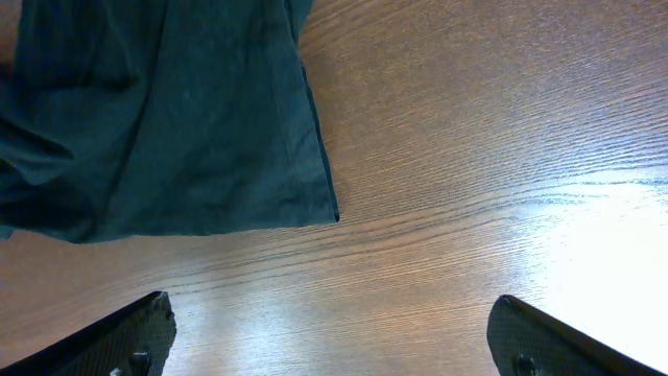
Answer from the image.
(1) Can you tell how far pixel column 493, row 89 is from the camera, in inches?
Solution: About 9.0 inches.
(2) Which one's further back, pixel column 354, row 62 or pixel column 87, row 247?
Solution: Probably pixel column 87, row 247.
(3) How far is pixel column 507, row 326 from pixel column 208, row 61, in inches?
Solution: approx 10.2 inches
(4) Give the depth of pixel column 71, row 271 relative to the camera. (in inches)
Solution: Estimated at 15.2 inches.
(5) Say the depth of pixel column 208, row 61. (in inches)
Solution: 10.2 inches.
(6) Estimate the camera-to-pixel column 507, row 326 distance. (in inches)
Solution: The camera is 3.4 inches from pixel column 507, row 326.
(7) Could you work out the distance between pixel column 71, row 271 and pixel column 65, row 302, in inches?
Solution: Straight line: 2.1 inches.
